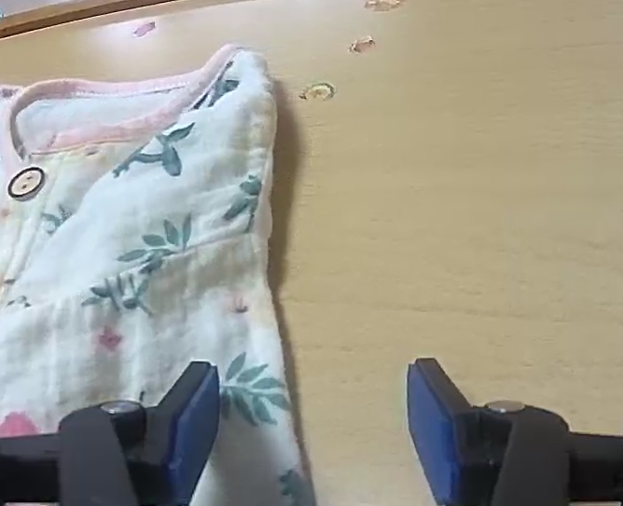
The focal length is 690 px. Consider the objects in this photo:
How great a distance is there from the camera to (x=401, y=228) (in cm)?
21.5

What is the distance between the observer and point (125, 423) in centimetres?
9.4

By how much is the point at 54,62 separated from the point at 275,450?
0.969ft

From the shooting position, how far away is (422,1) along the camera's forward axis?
12.07 inches

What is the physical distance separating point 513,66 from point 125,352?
7.30 inches

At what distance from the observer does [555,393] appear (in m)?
0.16

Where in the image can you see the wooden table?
[511,167]

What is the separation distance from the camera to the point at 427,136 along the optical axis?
24.2cm

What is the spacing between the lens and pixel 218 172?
0.20 meters

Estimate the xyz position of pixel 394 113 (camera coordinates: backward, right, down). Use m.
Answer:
(-0.255, 0.031, -0.052)

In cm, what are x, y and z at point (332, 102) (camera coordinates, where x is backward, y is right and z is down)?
(-26.9, 0.8, -5.9)

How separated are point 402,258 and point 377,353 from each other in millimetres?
35

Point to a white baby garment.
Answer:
(45, 260)

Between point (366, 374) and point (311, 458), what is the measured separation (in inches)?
1.16

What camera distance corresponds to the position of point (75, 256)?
0.563 feet

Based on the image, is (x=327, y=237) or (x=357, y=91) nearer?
(x=327, y=237)

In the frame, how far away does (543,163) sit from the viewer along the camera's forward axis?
0.714 feet

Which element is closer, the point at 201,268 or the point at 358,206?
the point at 201,268
